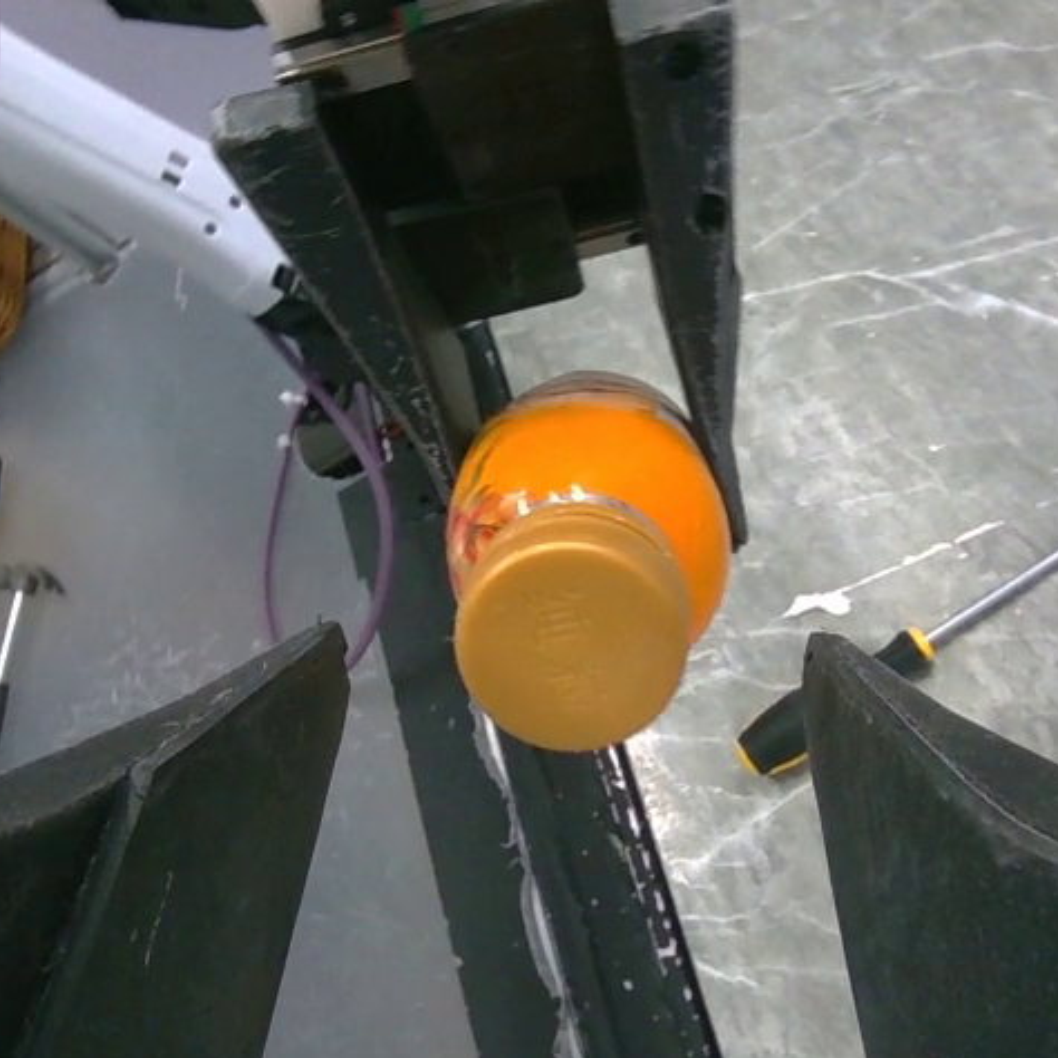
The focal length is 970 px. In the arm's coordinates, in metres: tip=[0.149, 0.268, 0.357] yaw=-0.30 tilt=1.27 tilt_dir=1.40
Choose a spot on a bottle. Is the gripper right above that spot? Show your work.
Bottle: pixel (585, 530)
Spot straight below the gripper: (604, 672)
Error right in the image: about 0.002 m
Error up in the image: about 0.021 m
Image right, in the arm's axes = (cos(yaw), sin(yaw)) = (cos(-0.30), sin(-0.30)) = (0.955, -0.296)
Image up, in the arm's axes = (-sin(yaw), cos(yaw)) = (0.296, 0.955)
Move = error right * image right + error up * image up = 0.002 * (0.955, -0.296) + 0.021 * (0.296, 0.955) = (0.008, 0.019) m
New position = tip + move = (0.149, 0.268) + (0.008, 0.019) = (0.157, 0.287) m
Length of the move = sqrt(0.008^2 + 0.019^2) = 0.021 m
Lined up (within 0.02 m)? 0.021 >= 0.02, so no
